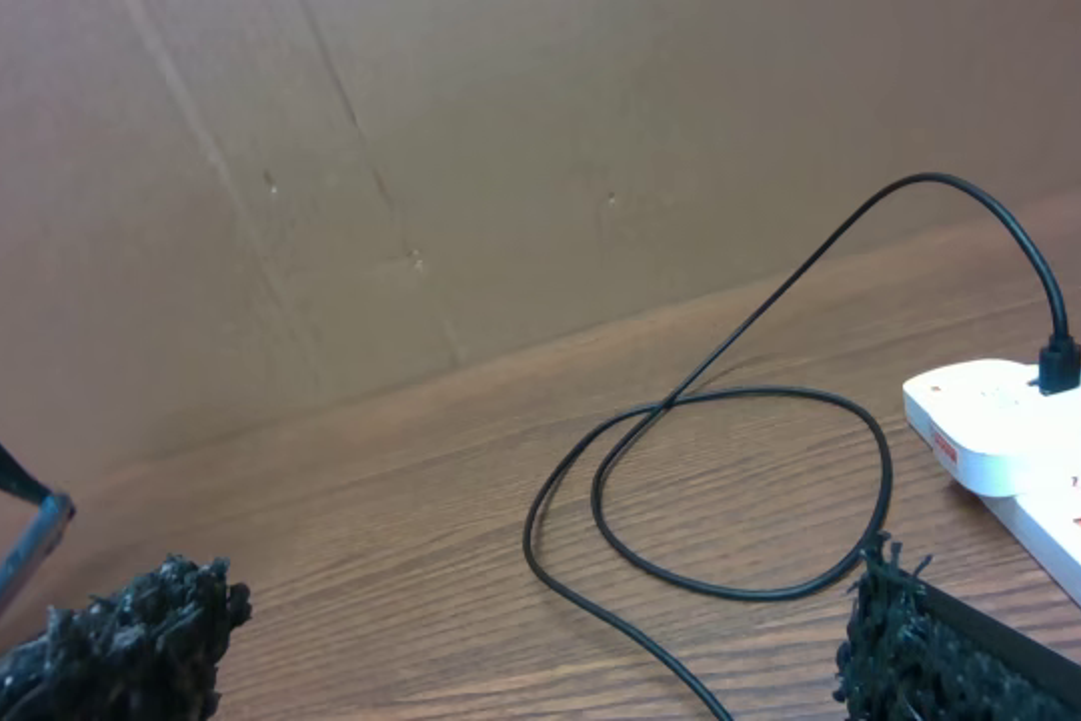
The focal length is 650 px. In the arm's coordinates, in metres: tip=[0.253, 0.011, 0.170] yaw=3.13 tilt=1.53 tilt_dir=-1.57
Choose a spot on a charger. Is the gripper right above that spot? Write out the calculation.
Charger: pixel (1017, 423)
Where the gripper would land: below the picture
Offset right in the picture ≈ 0.168 m
Offset up in the picture ≈ 0.167 m
Picture right, in the arm's axes = (cos(yaw), sin(yaw)) = (cos(3.13), sin(3.13)) = (-1.000, 0.012)
Picture up, in the arm's axes = (-sin(yaw), cos(yaw)) = (-0.012, -1.000)
Move = offset right * picture right + offset up * picture up = 0.168 * (-1.000, 0.012) + 0.167 * (-0.012, -1.000) = (-0.170, -0.165) m
Target = tip + move = (0.253, 0.011) + (-0.170, -0.165) = (0.083, -0.154) m
Distance to move = sqrt((-0.170)^2 + (-0.165)^2) = 0.237 m
Lined up (within 0.02 m)? 0.237 >= 0.02, so no
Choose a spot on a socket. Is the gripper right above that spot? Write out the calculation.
Socket: pixel (1051, 451)
Where the gripper would land: below the picture
Offset right in the picture ≈ 0.173 m
Offset up in the picture ≈ 0.155 m
Picture right, in the arm's axes = (cos(yaw), sin(yaw)) = (cos(3.13), sin(3.13)) = (-1.000, 0.012)
Picture up, in the arm's axes = (-sin(yaw), cos(yaw)) = (-0.012, -1.000)
Move = offset right * picture right + offset up * picture up = 0.173 * (-1.000, 0.012) + 0.155 * (-0.012, -1.000) = (-0.175, -0.153) m
Target = tip + move = (0.253, 0.011) + (-0.175, -0.153) = (0.078, -0.142) m
Distance to move = sqrt((-0.175)^2 + (-0.153)^2) = 0.232 m
Lined up (within 0.02 m)? 0.232 >= 0.02, so no
